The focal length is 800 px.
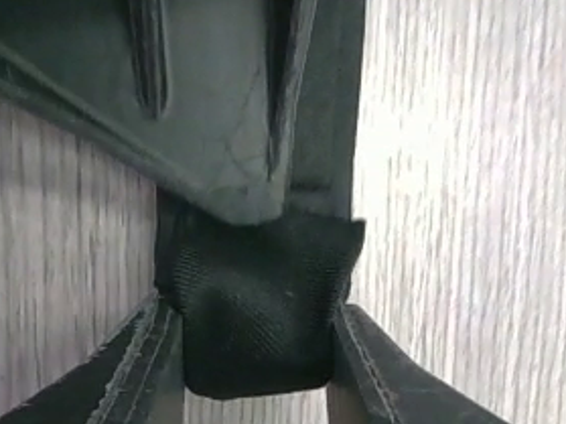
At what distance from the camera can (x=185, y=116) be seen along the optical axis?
0.422 feet

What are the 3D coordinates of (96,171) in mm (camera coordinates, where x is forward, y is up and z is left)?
(161, 8, 38)

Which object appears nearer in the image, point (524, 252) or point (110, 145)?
point (110, 145)

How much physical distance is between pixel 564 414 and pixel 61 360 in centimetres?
11.8

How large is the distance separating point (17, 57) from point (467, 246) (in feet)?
0.35

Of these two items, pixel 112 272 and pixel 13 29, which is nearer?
pixel 13 29

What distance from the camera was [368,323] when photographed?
129mm

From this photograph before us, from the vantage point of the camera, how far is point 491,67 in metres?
0.18

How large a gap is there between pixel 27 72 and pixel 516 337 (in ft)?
0.41

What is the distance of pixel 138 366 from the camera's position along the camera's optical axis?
10.7 cm

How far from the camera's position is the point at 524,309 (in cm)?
18.5

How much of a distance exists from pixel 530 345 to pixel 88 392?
0.12m

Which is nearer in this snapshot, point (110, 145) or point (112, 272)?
point (110, 145)

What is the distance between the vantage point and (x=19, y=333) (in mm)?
161

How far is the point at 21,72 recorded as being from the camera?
11.6cm

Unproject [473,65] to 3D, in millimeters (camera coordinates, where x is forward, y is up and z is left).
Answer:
(177, 32, -42)

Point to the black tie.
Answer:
[256, 309]

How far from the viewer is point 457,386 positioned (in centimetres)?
18.4
